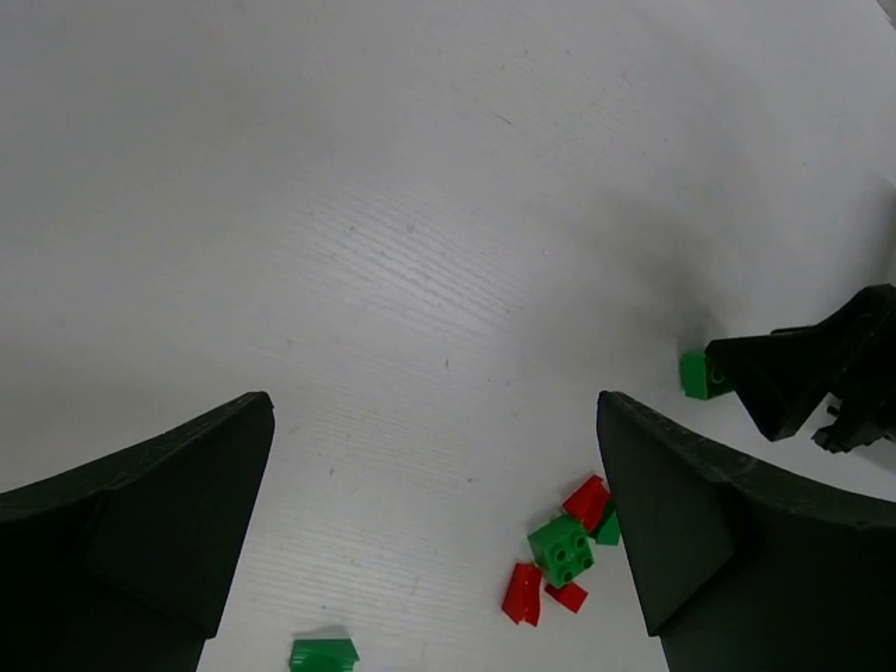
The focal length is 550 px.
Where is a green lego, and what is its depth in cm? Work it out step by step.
Location: (562, 549)
Opposite edges: (546, 523), (578, 575)
Apparent span = √((578 − 546)² + (575 − 523)²) = 61 px
Physical span ≈ 3.7 cm
Distance from the camera = focal length × physical span ÷ apparent span = 550 × 3.7 ÷ 61 = 33.4 cm
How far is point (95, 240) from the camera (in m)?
0.242
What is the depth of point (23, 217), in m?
0.230
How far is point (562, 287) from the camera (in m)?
0.349
